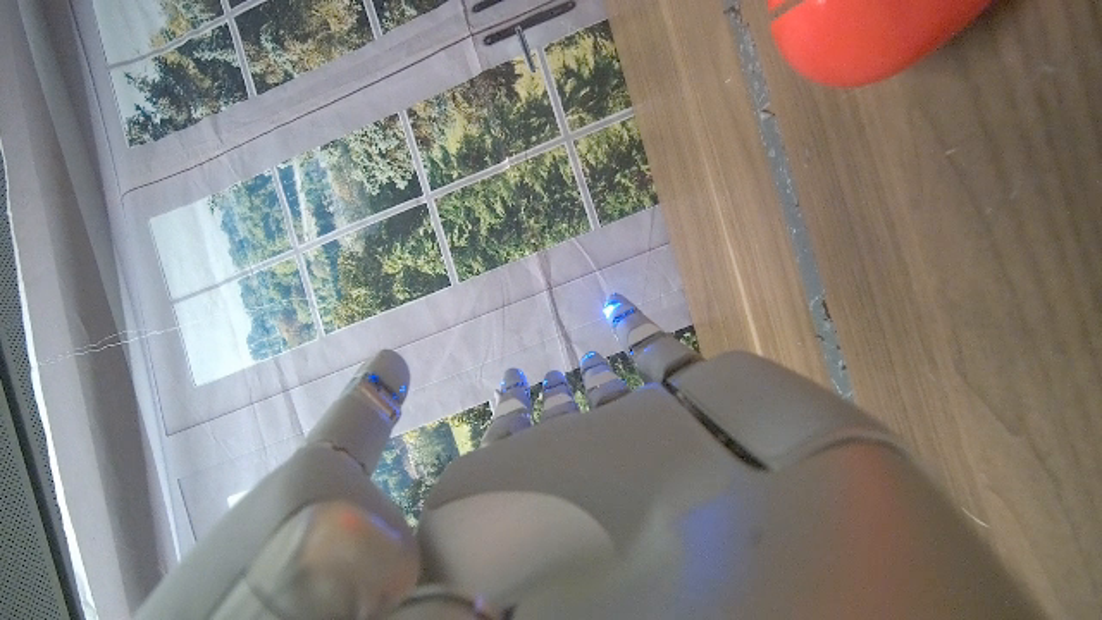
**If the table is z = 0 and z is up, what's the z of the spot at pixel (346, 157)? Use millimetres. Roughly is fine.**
Its height is 380 mm.

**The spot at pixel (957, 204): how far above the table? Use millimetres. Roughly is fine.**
Its height is 0 mm.

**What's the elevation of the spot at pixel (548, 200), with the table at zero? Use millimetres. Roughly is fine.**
Its height is 133 mm.

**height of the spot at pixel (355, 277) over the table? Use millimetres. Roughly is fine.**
It's 409 mm up.

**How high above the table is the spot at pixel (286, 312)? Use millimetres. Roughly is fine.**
It's 516 mm up.

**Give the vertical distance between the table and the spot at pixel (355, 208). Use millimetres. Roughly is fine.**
It's 386 mm up.

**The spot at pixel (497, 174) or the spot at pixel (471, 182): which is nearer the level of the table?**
The spot at pixel (497, 174) is lower.

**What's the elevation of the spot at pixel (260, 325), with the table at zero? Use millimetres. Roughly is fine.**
It's 556 mm up.

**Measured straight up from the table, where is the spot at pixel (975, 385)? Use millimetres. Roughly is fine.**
It's 0 mm up.

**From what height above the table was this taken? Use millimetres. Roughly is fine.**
The camera is at 136 mm.

